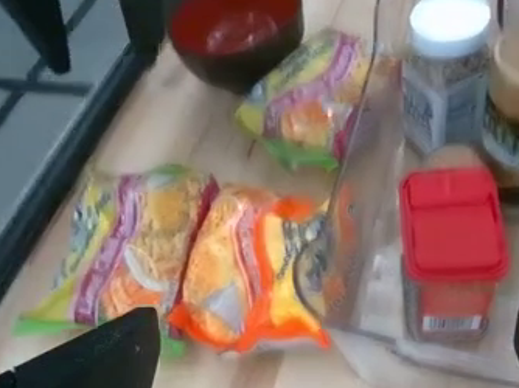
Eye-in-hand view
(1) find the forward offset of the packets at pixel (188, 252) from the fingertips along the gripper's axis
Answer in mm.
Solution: 214 mm
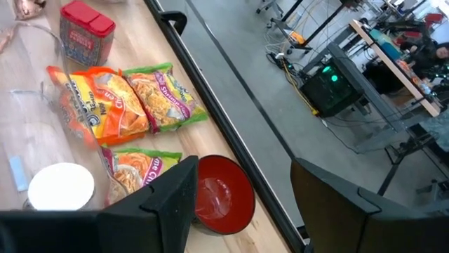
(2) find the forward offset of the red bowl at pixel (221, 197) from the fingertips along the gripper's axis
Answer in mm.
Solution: 200 mm
